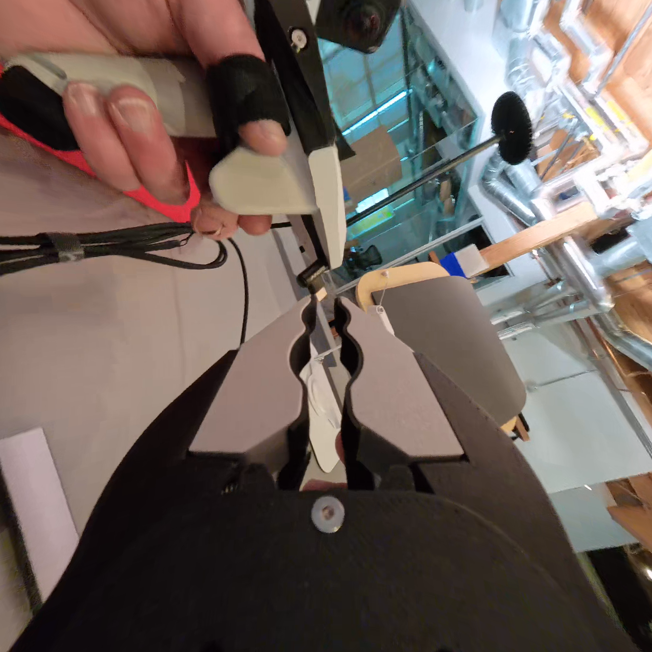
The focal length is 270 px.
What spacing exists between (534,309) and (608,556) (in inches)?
200.96

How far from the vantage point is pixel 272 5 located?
10.2 centimetres

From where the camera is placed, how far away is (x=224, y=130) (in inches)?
4.58

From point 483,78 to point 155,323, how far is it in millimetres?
4062

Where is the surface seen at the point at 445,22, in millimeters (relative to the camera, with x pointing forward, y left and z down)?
(3056, -1337, -3389)

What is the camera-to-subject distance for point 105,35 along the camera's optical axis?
0.366 ft

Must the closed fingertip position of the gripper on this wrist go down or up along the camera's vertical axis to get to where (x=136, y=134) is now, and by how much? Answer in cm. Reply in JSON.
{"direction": "up", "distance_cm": 6.4}

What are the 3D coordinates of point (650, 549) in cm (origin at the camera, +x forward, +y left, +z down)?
(441.7, -524.5, 361.6)

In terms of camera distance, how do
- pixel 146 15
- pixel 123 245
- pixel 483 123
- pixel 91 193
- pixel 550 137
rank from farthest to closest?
pixel 550 137, pixel 483 123, pixel 91 193, pixel 123 245, pixel 146 15

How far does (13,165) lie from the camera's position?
204mm

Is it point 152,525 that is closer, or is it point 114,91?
point 152,525

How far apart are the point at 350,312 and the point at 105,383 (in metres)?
0.19

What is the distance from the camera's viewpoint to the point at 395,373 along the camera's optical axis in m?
0.09

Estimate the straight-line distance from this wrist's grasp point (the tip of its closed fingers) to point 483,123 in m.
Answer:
3.85

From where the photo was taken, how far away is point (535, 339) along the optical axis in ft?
13.29

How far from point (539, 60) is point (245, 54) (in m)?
3.86

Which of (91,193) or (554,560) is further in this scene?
(91,193)

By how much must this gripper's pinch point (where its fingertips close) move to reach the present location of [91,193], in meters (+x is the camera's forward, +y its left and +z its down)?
(0.103, 0.219, -0.110)

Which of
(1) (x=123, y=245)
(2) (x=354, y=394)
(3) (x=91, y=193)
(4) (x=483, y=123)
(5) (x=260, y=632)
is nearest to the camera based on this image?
(5) (x=260, y=632)

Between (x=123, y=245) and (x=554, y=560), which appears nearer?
(x=554, y=560)

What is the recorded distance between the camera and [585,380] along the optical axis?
12.502ft

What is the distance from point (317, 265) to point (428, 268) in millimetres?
451

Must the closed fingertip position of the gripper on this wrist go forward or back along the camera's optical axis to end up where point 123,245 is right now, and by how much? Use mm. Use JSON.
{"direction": "forward", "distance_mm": 23}

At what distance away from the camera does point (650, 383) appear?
119.78 inches

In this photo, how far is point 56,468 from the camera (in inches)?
6.18

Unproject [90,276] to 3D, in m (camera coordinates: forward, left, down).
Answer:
(0.221, 0.191, -0.040)

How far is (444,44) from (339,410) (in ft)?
14.12
